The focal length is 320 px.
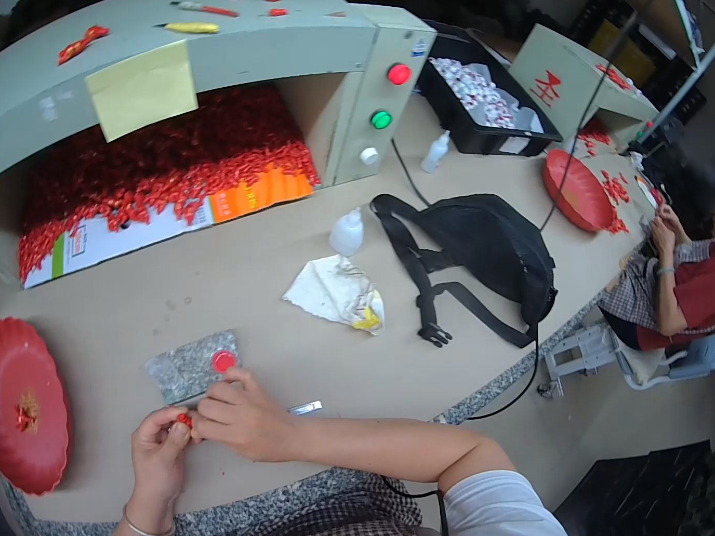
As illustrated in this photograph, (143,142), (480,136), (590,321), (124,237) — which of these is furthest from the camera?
(590,321)

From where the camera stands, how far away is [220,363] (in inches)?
13.58

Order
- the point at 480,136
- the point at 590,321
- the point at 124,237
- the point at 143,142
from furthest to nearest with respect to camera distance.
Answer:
the point at 590,321, the point at 480,136, the point at 143,142, the point at 124,237

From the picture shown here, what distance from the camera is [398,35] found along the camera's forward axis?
0.968 ft

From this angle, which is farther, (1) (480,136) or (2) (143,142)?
(1) (480,136)

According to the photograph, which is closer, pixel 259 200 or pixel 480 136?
pixel 259 200

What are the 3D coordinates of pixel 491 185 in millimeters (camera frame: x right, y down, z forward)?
(288, -174, 630)

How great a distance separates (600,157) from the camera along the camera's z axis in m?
0.976

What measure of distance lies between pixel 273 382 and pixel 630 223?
3.805 ft

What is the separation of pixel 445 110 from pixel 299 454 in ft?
2.419

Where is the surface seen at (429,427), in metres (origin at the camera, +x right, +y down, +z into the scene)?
(0.079, 0.183, 0.326)

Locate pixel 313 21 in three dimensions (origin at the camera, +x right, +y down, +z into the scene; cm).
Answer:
(-4.8, -24.4, 24.9)

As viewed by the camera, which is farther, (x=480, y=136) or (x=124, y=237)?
(x=480, y=136)

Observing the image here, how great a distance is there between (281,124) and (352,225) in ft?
0.847

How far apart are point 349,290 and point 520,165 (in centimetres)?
58.7

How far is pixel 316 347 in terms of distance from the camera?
1.331 feet

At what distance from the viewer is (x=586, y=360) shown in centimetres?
107.0

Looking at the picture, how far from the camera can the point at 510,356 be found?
0.459 m

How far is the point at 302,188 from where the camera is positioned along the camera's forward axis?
48.7cm

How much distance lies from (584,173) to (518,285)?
0.637 meters

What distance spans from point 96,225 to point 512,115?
105.0cm

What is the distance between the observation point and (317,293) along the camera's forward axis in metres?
0.435

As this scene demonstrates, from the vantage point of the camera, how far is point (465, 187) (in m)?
0.598
